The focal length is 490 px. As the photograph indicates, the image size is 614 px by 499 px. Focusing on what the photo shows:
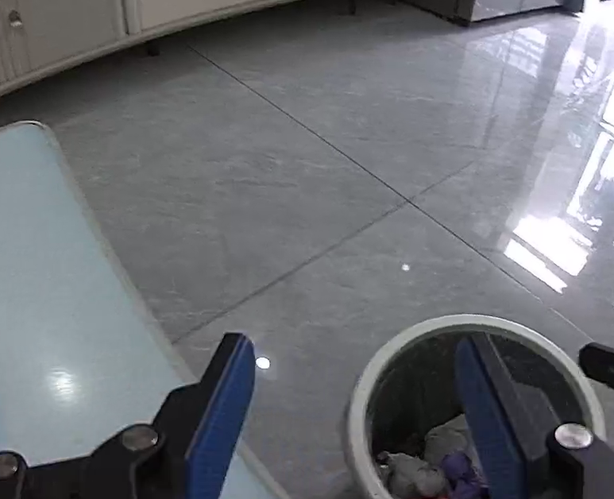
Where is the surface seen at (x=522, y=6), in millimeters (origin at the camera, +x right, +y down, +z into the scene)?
(958, -1095, 1854)

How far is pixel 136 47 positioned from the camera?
1.487 metres

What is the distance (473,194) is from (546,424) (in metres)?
1.023

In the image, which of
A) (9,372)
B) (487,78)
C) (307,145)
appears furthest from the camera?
(487,78)

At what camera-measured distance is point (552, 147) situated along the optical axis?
1.193 metres

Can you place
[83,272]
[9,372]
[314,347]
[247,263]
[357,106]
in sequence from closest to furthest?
[9,372] < [83,272] < [314,347] < [247,263] < [357,106]

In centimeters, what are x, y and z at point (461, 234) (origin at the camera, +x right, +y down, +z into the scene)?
(31.1, -2.8, 95.1)

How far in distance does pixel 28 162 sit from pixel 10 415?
0.202 m

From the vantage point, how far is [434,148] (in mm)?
1148

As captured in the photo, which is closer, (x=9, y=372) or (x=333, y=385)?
(x=9, y=372)

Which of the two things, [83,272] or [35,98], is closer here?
[83,272]

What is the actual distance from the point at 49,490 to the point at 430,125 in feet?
4.138

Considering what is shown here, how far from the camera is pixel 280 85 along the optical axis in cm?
133.4

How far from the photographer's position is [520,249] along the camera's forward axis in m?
0.926

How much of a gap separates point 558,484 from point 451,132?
123.7 centimetres

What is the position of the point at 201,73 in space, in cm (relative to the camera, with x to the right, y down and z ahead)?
(-32.4, -51.8, 136.9)

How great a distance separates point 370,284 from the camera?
0.853 meters

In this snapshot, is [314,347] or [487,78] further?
[487,78]

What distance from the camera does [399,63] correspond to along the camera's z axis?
1.472m

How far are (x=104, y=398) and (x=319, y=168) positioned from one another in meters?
0.913

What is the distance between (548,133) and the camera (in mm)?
1240

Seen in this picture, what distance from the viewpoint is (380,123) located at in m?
1.217

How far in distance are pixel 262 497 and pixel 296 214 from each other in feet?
2.660
